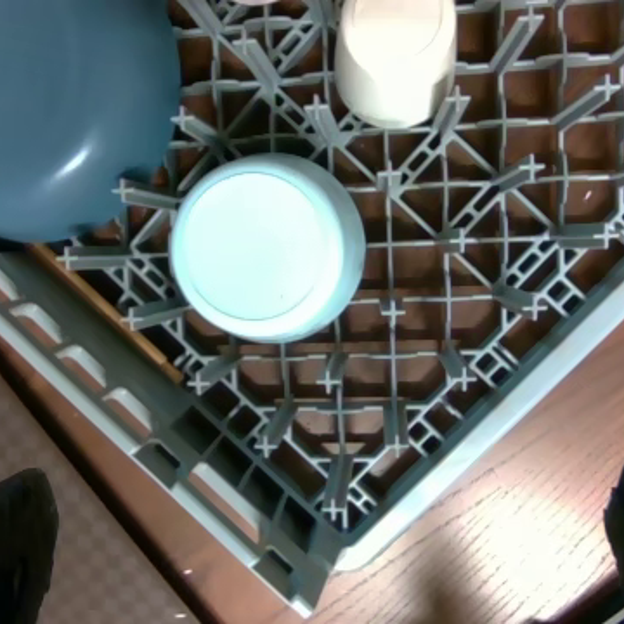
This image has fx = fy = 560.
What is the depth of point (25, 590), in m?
0.086
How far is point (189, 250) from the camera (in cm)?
31.4
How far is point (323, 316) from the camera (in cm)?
32.6
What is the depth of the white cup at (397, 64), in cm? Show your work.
Physical size ≈ 6.2 cm
Endpoints: (337, 64), (453, 64)
Size in the image = 453 − 337 = 116 px
Distance = focal length × physical size ÷ size in the image = 560 × 6.2 ÷ 116 = 29.9 cm
